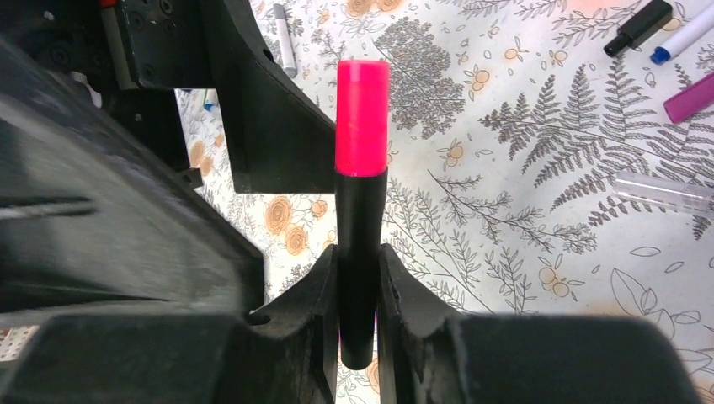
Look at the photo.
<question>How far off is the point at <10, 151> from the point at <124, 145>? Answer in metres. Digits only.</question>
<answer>0.02</answer>
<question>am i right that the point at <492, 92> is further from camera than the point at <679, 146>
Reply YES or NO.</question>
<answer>YES</answer>
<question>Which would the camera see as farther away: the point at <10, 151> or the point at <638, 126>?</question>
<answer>point at <638, 126></answer>
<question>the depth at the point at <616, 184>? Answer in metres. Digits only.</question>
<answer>0.20</answer>
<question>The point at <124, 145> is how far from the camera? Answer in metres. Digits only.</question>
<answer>0.07</answer>
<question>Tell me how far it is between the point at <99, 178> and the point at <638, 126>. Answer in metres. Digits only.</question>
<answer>0.25</answer>
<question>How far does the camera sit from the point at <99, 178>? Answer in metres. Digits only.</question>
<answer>0.07</answer>
